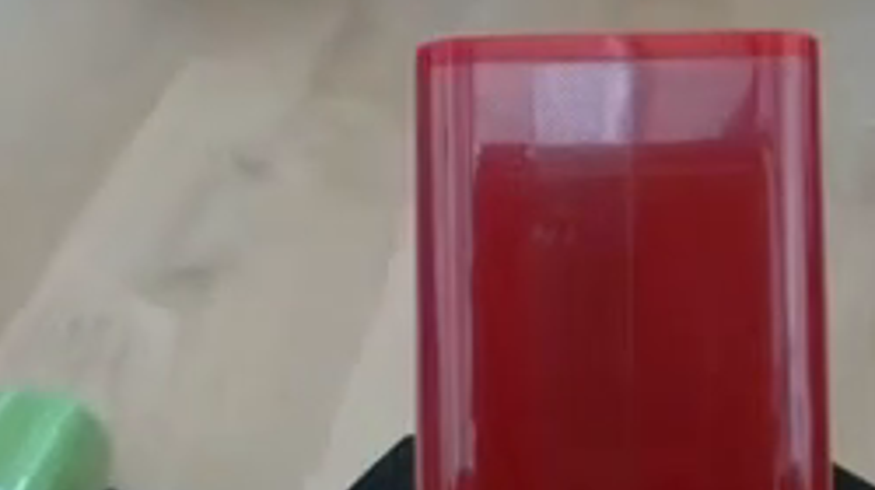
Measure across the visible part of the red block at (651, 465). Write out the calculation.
Actual size: about 2.6 cm
Edges: (419, 469), (829, 462)
Apparent size = sqrt((829 - 419)^2 + (469 - 462)^2) = 410 px
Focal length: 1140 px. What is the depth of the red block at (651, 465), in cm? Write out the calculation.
Distance = focal length * actual size / apparent size = 1140 * 2.6 / 410 = 7.2 cm
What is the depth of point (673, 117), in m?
0.072
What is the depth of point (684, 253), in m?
0.072
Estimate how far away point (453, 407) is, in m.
0.073
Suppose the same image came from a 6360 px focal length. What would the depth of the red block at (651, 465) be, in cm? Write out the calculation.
Distance = focal length * actual size / apparent size = 6360 * 2.6 / 410 = 40.3 cm
